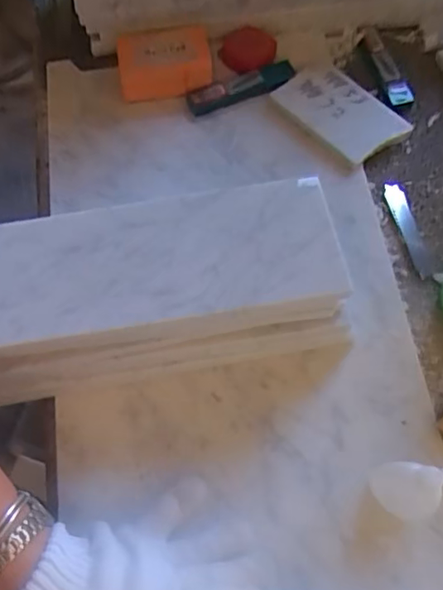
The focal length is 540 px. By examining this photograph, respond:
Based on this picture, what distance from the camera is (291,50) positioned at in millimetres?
621

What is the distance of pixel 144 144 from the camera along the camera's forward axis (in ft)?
1.824

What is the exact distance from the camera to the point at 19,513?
31.2 cm

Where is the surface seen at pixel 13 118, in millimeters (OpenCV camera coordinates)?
(-607, -498, 1600)

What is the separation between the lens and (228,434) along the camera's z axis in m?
0.416

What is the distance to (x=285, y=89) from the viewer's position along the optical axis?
0.570 m

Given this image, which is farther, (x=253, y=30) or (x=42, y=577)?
(x=253, y=30)

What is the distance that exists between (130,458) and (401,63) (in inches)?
18.82

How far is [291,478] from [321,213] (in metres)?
0.196

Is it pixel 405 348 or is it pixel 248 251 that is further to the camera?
pixel 405 348

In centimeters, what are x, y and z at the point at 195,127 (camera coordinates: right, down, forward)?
(-2.9, -16.1, 56.5)

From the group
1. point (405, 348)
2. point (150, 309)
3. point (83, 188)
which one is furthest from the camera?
point (83, 188)

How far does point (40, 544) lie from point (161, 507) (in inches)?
3.79

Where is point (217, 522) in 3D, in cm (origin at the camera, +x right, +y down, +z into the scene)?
(-0.3, 16.7, 37.3)

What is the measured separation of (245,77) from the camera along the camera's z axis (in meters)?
0.569

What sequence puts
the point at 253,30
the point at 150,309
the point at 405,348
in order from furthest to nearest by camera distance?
the point at 253,30, the point at 405,348, the point at 150,309

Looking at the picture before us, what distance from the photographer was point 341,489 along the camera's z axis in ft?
1.309

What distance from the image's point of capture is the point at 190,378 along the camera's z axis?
17.09 inches

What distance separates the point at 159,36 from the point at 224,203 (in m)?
0.255

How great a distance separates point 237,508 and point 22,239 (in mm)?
252

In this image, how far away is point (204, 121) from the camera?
56.7 centimetres

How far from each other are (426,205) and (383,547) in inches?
12.35

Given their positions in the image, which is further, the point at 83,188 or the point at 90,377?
the point at 83,188
